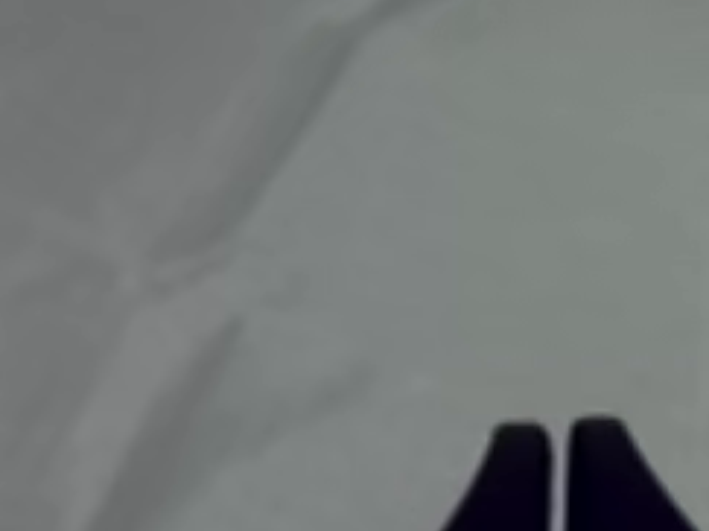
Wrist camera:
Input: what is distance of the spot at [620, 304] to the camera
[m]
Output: 0.403 meters
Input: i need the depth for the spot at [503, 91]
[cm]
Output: 48.2 centimeters
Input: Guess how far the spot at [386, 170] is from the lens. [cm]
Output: 43.1 centimeters
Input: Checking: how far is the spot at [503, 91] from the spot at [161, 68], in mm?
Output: 147 millimeters
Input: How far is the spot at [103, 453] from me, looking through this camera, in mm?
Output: 320 millimeters
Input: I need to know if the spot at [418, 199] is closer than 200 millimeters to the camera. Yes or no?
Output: no
